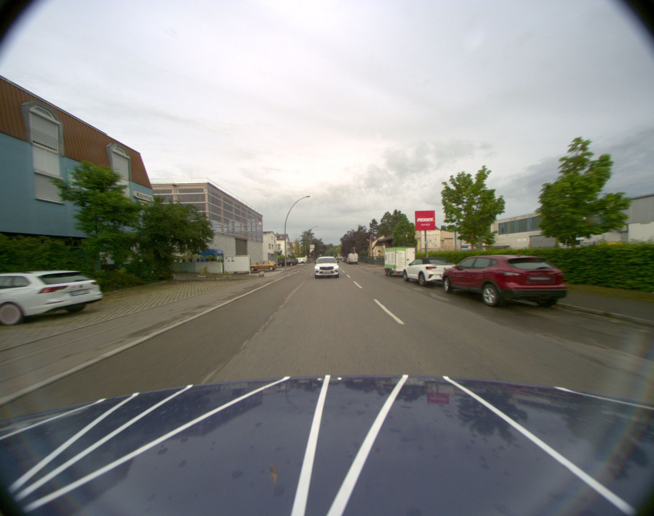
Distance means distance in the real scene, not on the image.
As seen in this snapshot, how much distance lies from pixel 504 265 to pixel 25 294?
13.4 metres

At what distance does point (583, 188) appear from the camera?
347 inches

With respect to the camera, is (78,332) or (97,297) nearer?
(78,332)

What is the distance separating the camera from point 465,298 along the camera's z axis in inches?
352

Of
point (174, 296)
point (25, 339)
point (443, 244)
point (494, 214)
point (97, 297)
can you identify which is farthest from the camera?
point (443, 244)

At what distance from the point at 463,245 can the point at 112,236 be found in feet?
142

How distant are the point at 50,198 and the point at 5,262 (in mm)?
6578

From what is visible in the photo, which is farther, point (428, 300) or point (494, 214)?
point (494, 214)

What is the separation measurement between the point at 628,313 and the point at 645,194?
46.3 meters

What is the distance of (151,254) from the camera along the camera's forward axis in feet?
50.1

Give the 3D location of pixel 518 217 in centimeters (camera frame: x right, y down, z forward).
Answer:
(4486, -1017, 5431)

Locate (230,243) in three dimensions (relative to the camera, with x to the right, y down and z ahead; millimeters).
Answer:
(-15816, -2742, 37317)

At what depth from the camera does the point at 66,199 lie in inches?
467

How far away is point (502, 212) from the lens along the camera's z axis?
624 inches

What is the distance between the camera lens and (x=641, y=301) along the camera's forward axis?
6754mm

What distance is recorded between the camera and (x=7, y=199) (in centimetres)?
1128

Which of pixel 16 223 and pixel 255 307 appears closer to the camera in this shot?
pixel 255 307

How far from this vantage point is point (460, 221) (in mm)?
16658

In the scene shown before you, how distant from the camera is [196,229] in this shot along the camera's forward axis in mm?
17468

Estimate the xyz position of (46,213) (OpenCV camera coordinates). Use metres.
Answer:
(-15.78, -2.62, 12.86)

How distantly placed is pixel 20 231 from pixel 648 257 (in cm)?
2588

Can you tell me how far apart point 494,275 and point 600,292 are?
464cm

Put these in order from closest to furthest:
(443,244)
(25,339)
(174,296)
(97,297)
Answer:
(25,339) < (97,297) < (174,296) < (443,244)
